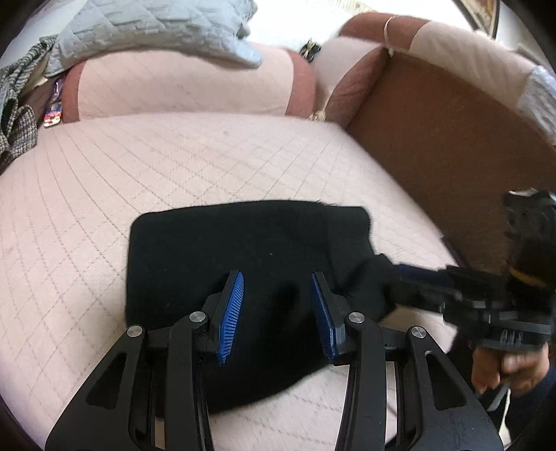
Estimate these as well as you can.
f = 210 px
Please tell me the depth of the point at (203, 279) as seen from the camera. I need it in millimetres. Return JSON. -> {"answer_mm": 148}
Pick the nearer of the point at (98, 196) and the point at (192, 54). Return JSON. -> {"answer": "point at (98, 196)"}
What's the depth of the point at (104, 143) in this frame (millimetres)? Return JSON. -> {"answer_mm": 276}
